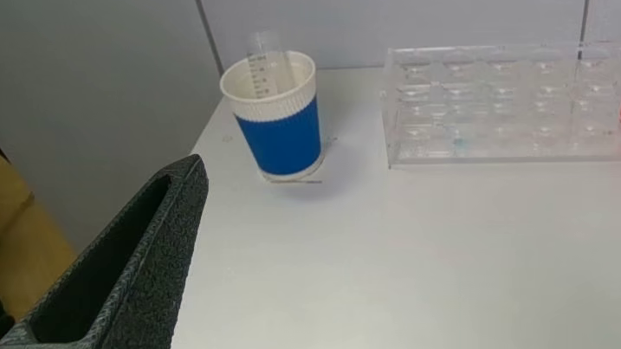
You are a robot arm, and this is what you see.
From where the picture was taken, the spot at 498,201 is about 0.444 m away.
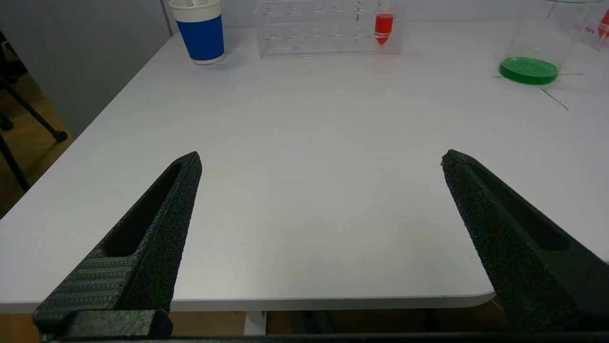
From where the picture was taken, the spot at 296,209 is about 0.273 m away.
